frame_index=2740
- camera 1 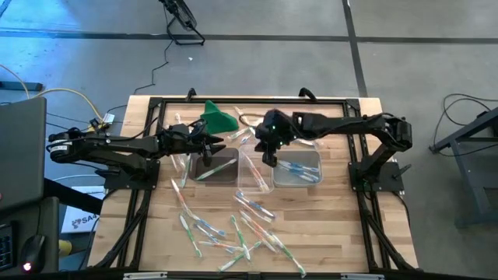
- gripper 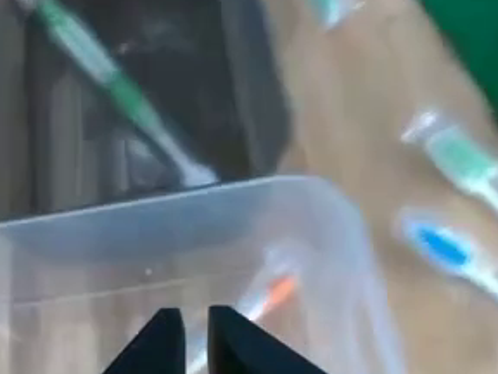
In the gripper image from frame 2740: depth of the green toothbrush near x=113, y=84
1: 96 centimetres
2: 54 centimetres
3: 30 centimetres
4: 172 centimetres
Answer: 3
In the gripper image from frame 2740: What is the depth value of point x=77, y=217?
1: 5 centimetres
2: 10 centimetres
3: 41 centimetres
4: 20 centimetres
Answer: 4
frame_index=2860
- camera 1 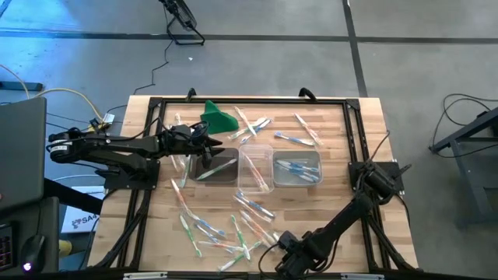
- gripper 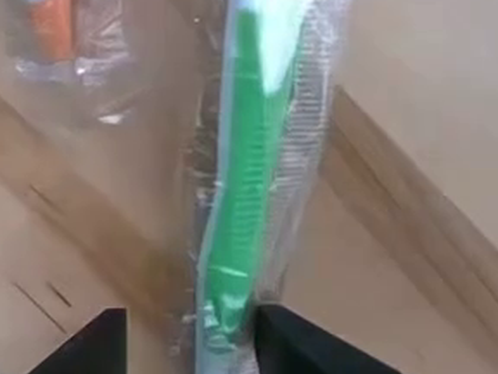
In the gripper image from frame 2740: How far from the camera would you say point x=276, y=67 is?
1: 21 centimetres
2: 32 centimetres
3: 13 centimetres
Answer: 2
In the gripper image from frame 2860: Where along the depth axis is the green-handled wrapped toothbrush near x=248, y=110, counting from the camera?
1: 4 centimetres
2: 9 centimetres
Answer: 2
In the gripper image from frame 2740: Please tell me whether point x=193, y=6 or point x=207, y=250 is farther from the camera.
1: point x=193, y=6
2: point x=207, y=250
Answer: 1
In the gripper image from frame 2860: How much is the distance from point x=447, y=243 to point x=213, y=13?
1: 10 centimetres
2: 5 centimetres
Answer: 2
